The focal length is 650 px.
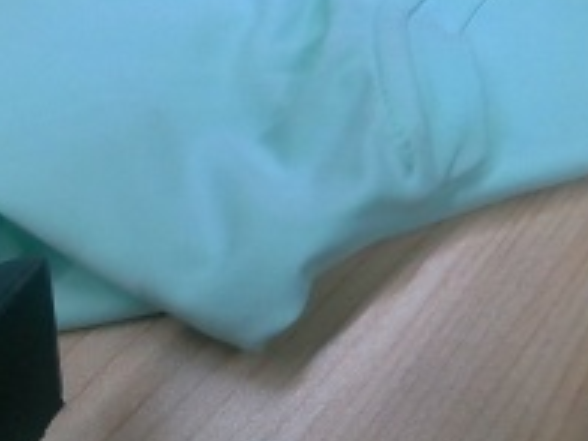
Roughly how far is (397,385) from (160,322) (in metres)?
0.046

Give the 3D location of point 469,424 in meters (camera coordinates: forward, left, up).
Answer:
(0.114, -0.031, -0.036)

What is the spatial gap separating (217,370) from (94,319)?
0.086ft

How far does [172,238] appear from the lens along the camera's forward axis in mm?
116

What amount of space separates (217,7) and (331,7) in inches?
1.08

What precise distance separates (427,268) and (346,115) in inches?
1.35

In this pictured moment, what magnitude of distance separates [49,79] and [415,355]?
0.094 meters

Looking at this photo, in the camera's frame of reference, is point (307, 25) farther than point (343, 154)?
Yes

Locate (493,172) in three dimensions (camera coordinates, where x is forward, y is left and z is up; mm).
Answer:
(135, -40, 10)

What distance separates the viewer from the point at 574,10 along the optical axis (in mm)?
156

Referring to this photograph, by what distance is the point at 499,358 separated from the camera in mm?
120

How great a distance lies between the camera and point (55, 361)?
90mm

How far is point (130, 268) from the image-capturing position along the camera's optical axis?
0.373 feet

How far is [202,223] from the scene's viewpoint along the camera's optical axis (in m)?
0.117

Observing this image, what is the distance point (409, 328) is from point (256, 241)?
0.034 m

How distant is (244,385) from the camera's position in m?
0.119

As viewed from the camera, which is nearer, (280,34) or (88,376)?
(88,376)

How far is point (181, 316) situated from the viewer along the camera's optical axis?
113 millimetres

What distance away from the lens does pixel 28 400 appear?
0.082 metres

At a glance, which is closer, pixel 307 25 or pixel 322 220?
pixel 322 220

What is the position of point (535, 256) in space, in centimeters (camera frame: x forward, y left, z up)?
(13.1, -4.8, -0.7)
